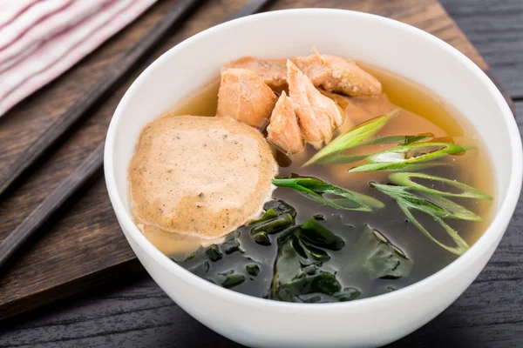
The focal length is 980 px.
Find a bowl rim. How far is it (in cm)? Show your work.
Position in the image: (323, 308)
Edges: (107, 179), (522, 176)
Size in pixels = sqrt((522 - 107)^2 + (179 - 176)^2) = 415 px
Physical size: about 13.5 cm
Depth = focal length * physical size / size in pixels = 980 * 13.5 / 415 = 31.9 cm
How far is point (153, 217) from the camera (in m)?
0.35
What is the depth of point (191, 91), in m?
0.41
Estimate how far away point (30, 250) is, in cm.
39.9
